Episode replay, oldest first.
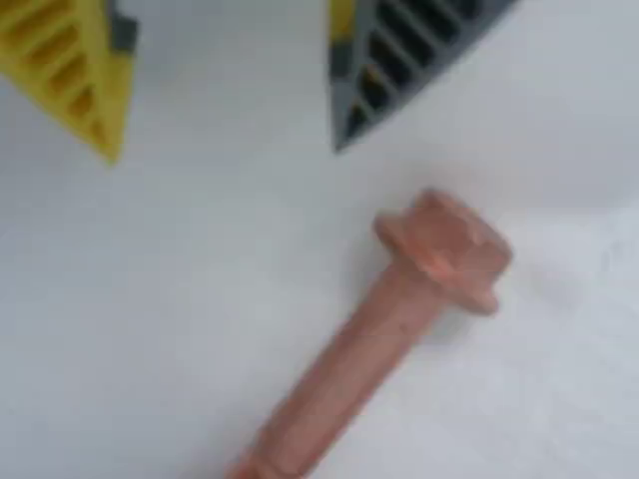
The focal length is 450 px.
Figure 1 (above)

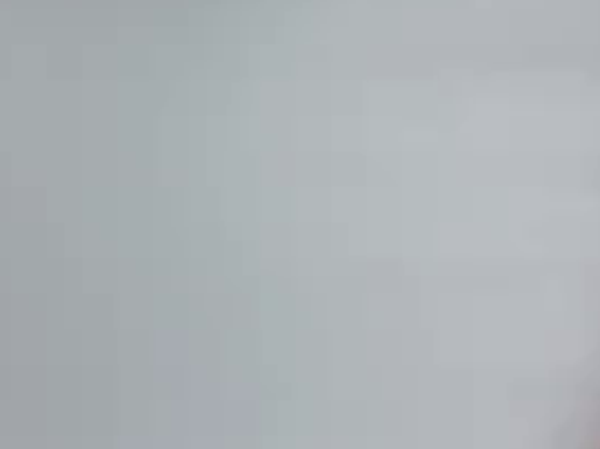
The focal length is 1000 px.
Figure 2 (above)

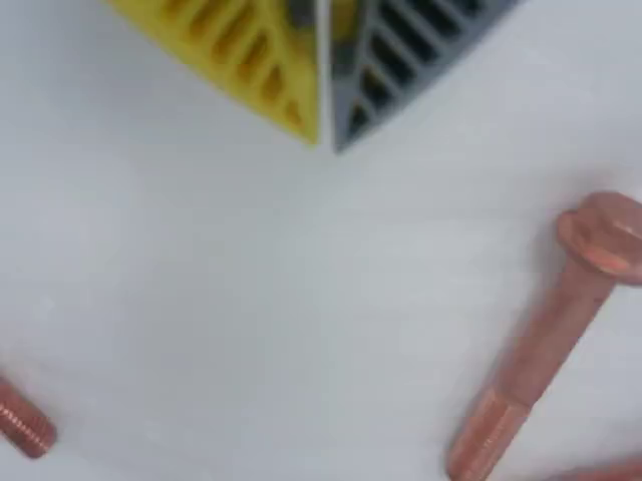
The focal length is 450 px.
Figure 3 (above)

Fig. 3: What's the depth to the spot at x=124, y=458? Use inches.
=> 6.9 inches
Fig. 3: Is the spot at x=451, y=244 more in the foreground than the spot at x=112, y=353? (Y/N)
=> Y
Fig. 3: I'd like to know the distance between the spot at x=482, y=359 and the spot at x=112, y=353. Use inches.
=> 5.5 inches
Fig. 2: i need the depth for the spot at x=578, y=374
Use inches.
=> 6.5 inches
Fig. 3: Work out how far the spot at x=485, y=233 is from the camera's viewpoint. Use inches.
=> 5.8 inches
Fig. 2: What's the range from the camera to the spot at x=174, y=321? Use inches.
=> 6.6 inches
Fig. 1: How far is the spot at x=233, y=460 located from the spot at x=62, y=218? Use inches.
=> 4.2 inches
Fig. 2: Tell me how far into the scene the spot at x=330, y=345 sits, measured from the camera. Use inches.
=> 6.5 inches
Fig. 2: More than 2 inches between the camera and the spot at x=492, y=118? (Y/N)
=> Y
